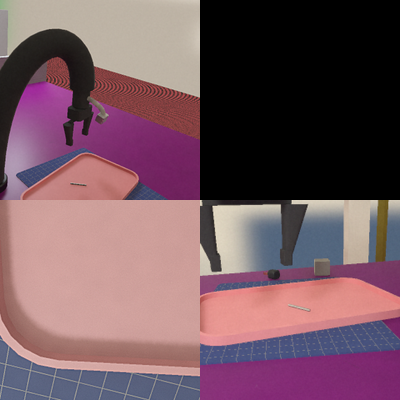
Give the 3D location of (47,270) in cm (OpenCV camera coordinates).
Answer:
(-3.0, -1.7, 17.4)

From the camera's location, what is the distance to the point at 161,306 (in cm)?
17.2

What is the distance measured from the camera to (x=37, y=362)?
177mm

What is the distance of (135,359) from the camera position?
178 millimetres

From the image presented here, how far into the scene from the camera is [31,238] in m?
0.170

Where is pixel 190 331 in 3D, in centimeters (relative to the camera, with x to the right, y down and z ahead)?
(5.5, 1.9, 17.4)

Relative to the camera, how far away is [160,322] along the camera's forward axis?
6.86 inches

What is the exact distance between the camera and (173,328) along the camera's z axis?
174mm

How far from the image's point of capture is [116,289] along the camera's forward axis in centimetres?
17.2

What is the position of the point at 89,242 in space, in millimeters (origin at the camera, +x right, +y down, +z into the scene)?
(-6, -32, 168)

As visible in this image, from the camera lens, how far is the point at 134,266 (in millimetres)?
168

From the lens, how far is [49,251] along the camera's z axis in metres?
0.171
